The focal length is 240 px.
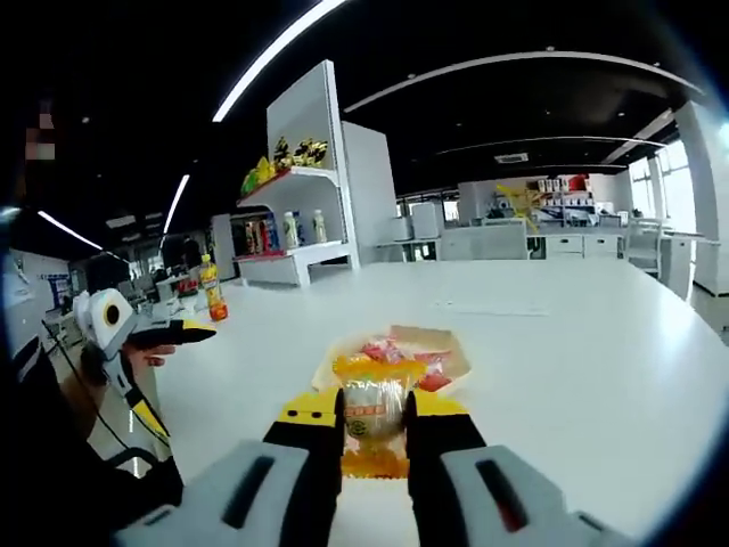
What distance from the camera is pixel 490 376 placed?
0.894 ft

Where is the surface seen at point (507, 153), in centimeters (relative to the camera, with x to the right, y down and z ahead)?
(353.4, -324.1, 509.9)

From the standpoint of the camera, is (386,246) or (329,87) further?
(386,246)

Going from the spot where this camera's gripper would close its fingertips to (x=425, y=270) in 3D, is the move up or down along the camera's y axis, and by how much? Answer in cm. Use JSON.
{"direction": "up", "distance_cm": 7.2}

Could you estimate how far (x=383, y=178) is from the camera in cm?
343.9

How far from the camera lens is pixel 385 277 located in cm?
99.7

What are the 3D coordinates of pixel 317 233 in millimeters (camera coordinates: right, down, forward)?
(-304, -218, 1220)

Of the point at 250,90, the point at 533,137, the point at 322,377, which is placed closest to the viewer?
the point at 322,377

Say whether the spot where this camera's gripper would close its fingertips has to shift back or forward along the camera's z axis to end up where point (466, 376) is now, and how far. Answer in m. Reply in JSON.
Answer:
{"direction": "forward", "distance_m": 0.114}

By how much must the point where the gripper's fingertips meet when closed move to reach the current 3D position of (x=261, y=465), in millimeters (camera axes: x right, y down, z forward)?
(-42, -4, -84)

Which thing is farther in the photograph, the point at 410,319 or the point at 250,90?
the point at 250,90

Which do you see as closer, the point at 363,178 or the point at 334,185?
the point at 334,185

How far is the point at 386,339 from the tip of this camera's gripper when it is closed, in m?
0.268

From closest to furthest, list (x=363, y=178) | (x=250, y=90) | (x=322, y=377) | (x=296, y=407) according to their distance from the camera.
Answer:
(x=296, y=407) < (x=322, y=377) < (x=250, y=90) < (x=363, y=178)

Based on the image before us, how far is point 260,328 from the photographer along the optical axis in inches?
22.41

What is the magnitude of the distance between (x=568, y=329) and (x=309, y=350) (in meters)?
0.488

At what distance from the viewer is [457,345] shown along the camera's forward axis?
0.314 metres

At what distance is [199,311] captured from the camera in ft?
2.659

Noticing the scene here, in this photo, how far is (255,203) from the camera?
1.387 metres

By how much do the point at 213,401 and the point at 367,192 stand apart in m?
3.139

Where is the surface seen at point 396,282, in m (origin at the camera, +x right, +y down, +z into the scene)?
(0.080, 0.028, 0.880)

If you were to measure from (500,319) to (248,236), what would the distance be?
1484 mm

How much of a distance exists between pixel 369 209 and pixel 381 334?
2895mm

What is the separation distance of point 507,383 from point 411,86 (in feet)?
11.371

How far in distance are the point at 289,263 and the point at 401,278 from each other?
1.607 ft

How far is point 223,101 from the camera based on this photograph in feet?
5.316

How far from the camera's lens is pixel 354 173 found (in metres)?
2.910
